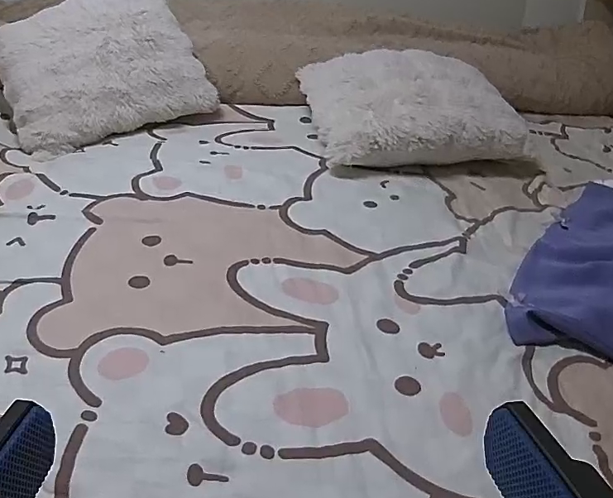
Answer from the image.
(1) Given the spot at (119, 413) and the spot at (87, 335), return the one closer to the camera.
A) the spot at (119, 413)
B) the spot at (87, 335)
Solution: A
(2) The spot at (517, 183) and the spot at (342, 267): which one is nearer to the camera?
A) the spot at (342, 267)
B) the spot at (517, 183)
Solution: A
(3) Tell me which of the spot at (609, 416) and the spot at (40, 243) sits nearer to the lens.
A) the spot at (40, 243)
B) the spot at (609, 416)
Solution: B
(4) In this picture, how far from the camera is the spot at (251, 206)?
A) 349 mm
B) 2638 mm
C) 1343 mm
D) 684 mm
Solution: D
(5) How far apart, point to point, are the spot at (40, 243) and the spot at (609, 416)?
A) 651 mm
B) 395 mm
Solution: A
(6) Straight-line distance, the spot at (87, 335) to the spot at (119, 413)?
A) 51 mm
B) 215 mm
C) 104 mm
Solution: C
